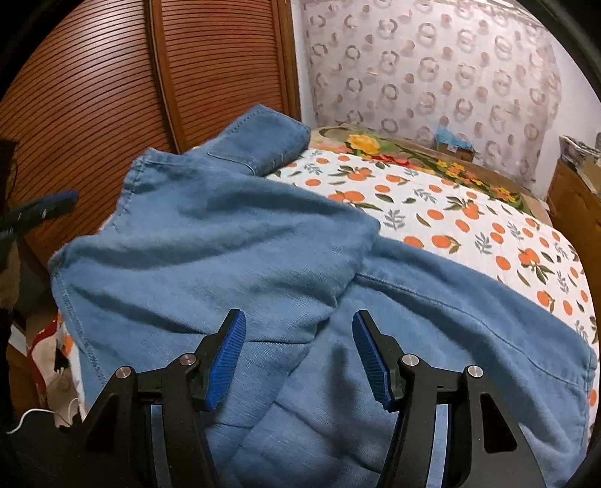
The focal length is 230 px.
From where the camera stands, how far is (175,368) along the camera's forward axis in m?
0.066

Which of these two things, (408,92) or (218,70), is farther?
(408,92)

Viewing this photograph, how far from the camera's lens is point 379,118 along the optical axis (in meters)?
1.626

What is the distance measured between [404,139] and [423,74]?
57.9 cm

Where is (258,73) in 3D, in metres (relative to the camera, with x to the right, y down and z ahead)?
(-0.195, -0.824, 0.909)

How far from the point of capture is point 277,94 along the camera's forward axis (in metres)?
1.061

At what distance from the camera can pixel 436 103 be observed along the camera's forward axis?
4.257 ft

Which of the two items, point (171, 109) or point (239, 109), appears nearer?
point (171, 109)

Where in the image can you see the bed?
(470, 210)

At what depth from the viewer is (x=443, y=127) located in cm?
137.7

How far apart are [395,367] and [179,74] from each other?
0.974 m

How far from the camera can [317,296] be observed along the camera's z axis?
160mm

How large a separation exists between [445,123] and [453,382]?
1.893m

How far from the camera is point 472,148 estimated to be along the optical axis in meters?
1.316

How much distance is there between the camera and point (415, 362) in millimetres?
70

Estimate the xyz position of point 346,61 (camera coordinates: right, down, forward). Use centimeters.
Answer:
(36.5, -147.1, 146.4)

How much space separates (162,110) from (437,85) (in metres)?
1.719

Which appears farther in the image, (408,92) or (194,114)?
(408,92)
